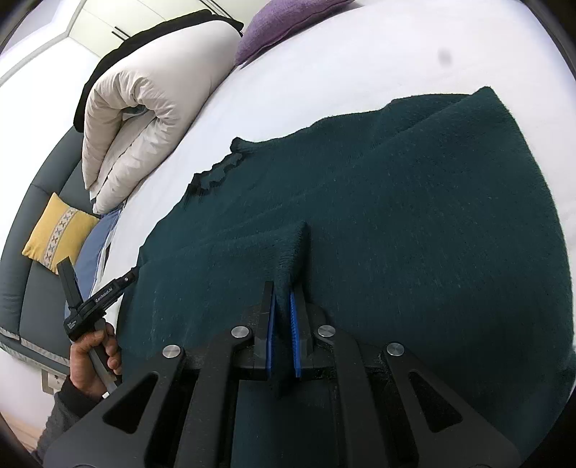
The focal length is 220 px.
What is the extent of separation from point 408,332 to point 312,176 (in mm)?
120

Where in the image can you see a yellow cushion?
(57, 230)

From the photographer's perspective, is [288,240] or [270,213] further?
[270,213]

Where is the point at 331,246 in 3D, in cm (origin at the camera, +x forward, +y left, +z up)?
(12.3, -2.7, -0.7)

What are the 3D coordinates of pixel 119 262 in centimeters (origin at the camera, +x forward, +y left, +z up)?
(47.1, 42.7, -7.5)

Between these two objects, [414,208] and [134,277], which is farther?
[134,277]

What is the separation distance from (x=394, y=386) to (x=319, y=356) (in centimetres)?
3.0

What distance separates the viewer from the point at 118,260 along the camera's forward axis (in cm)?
48.8

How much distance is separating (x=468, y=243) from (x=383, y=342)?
6.0 cm

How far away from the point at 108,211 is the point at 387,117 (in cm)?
115.4

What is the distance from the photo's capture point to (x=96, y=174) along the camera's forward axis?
0.716m

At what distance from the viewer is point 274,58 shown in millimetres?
393

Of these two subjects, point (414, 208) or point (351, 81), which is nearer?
point (414, 208)

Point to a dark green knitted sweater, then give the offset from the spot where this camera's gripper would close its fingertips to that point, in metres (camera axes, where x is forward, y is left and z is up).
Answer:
[413, 215], offset (-0.030, -0.065, 0.045)

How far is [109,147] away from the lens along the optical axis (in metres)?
0.616

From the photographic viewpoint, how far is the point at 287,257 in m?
0.128

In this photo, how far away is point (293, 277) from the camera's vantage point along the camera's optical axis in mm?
122

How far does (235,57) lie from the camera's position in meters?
0.533

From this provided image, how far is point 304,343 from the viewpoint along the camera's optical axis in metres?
0.076
